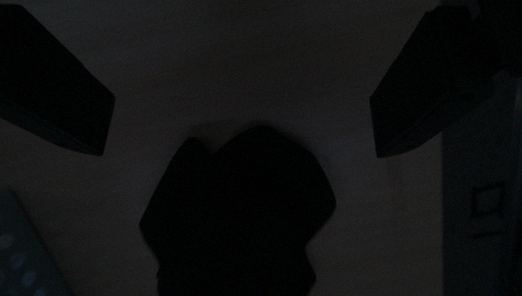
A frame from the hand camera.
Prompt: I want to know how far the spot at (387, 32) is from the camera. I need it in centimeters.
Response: About 15.5 centimetres.

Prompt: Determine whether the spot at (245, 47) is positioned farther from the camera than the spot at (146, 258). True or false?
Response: false

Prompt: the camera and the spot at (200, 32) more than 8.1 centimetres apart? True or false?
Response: true

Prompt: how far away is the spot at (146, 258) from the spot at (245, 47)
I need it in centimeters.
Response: Roughly 16.8 centimetres in a straight line.

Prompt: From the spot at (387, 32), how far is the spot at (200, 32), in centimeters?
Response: I get 10.9 centimetres.

